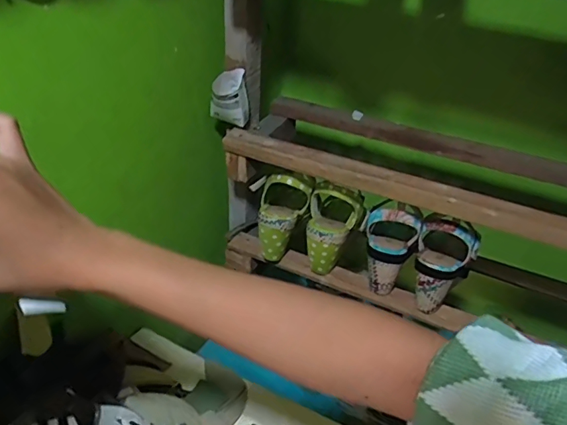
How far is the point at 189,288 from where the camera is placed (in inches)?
12.03

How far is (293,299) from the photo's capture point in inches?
12.32

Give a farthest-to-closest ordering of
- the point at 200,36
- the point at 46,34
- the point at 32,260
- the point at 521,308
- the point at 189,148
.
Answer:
the point at 521,308
the point at 189,148
the point at 200,36
the point at 46,34
the point at 32,260

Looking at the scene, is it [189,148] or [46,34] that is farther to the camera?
[189,148]

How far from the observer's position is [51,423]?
44.5 centimetres

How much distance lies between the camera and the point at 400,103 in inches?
39.43

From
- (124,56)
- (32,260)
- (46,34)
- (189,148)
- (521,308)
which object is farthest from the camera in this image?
(521,308)

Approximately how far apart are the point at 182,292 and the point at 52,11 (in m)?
0.340

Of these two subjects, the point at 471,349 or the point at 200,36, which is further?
the point at 200,36

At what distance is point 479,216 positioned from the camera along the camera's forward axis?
605 millimetres

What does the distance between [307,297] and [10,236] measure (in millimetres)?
180

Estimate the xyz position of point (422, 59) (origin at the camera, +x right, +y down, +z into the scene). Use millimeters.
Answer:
(250, -275, 865)

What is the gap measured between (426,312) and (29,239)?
22.78 inches

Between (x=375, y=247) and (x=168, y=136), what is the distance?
343mm

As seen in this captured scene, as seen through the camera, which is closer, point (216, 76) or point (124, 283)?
point (124, 283)

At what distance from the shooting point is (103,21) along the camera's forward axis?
53.6cm

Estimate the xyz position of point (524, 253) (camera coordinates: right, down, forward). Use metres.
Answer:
(0.390, 0.066, 0.780)

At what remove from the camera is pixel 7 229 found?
268 mm

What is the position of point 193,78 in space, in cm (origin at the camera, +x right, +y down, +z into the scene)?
(-13.3, -19.8, 71.1)

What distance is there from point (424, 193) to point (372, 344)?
1.162 feet

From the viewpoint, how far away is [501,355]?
273mm

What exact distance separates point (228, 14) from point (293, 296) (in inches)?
19.65

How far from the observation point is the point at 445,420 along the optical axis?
0.926 feet
